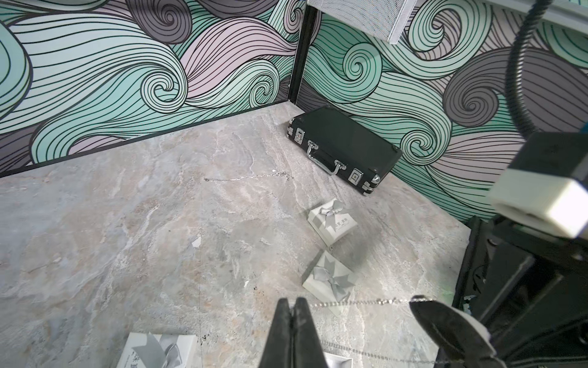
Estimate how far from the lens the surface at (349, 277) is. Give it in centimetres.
36.2 centimetres
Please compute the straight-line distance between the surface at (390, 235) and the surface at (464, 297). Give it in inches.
6.4 inches
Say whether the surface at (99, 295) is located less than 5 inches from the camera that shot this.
No
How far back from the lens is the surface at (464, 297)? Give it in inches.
15.8 inches
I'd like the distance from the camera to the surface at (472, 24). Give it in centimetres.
46.4 centimetres
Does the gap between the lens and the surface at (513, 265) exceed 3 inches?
Yes
